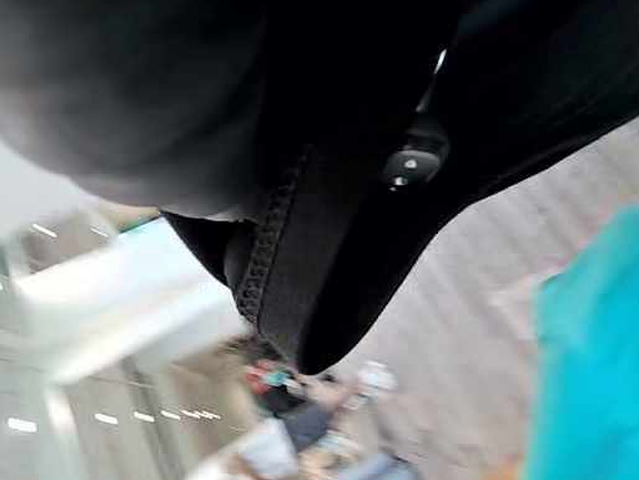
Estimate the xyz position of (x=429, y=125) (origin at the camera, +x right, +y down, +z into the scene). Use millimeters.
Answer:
(23, -24, 83)

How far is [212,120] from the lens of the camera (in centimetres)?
6.5

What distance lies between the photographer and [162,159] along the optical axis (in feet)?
0.215

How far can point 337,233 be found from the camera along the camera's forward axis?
8.4cm

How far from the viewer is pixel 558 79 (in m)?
0.097

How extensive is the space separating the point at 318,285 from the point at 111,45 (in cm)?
6.2

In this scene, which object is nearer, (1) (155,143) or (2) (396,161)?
(1) (155,143)

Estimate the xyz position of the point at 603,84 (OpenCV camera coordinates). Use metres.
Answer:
(0.069, -0.038, 0.099)

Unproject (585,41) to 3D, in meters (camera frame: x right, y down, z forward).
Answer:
(0.061, -0.046, 0.093)

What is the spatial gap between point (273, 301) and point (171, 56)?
0.060m

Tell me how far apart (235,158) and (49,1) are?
3.7 centimetres

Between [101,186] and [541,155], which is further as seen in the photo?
[541,155]

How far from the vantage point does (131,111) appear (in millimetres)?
57

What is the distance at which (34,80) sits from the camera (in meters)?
0.049

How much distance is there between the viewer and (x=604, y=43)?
0.094 meters

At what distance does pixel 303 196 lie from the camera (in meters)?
0.084

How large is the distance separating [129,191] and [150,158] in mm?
11

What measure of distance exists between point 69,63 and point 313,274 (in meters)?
0.061

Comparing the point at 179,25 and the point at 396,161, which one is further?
the point at 396,161

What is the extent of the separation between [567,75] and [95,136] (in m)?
0.105

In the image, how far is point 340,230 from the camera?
83 mm
